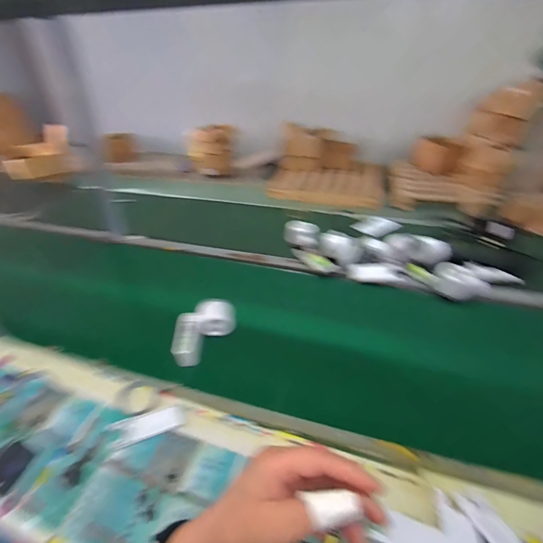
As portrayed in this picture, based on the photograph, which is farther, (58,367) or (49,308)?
(49,308)

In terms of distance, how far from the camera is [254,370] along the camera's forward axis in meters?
0.788

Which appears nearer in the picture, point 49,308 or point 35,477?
point 35,477

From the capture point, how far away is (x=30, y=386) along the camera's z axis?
1.749 ft

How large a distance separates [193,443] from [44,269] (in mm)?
740

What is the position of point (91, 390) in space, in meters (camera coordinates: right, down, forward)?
(-0.302, 0.200, 0.531)

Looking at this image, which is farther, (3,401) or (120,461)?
(3,401)

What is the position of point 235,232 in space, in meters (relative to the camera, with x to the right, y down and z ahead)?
(-0.124, -0.126, 1.112)

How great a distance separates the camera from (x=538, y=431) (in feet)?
1.677

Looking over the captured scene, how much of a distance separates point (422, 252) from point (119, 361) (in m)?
0.759

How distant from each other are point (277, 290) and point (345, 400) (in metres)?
0.291

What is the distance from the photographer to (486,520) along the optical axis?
39.4 centimetres

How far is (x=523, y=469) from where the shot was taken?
0.475 metres

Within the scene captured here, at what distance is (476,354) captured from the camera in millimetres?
633

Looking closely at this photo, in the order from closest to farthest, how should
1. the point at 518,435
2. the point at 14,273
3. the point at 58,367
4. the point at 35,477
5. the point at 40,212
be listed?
the point at 35,477 → the point at 518,435 → the point at 58,367 → the point at 14,273 → the point at 40,212

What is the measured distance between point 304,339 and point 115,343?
443 millimetres

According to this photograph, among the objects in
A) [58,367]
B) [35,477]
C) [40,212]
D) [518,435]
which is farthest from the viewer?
[40,212]

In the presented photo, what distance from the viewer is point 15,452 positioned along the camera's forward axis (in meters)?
0.445

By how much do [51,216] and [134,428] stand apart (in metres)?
0.912

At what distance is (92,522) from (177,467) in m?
0.114

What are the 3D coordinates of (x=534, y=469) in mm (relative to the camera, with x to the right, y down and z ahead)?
(352, 268, 470)

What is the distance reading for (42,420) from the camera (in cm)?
48.8

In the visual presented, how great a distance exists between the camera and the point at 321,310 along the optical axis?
0.790 m
